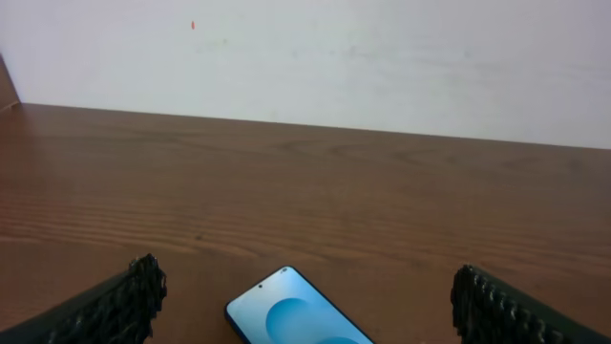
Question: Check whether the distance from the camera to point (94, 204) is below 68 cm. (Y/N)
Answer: Y

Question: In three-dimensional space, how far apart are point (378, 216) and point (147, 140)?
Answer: Roughly 39.0 cm.

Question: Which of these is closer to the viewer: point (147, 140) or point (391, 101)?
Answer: I'd say point (147, 140).

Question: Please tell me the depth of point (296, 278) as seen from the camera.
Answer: It's about 28.6 cm away.

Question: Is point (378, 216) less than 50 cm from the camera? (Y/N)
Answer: Y

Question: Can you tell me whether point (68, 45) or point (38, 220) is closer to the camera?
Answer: Point (38, 220) sits closer.

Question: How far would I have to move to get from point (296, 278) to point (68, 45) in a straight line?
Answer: My estimate is 58.3 cm.

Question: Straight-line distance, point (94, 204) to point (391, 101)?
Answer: It comes to 50.6 cm.

